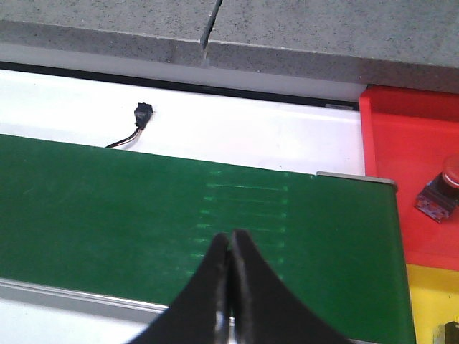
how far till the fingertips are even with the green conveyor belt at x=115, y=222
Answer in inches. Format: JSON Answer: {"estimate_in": 7.4}
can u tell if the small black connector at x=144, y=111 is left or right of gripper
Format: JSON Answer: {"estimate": "left"}
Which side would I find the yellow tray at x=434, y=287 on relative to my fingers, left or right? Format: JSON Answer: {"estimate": "right"}
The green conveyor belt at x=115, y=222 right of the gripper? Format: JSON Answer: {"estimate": false}
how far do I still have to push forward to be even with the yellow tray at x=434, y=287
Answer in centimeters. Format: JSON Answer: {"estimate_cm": 19.2}
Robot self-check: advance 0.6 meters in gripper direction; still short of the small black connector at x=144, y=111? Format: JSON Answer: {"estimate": false}
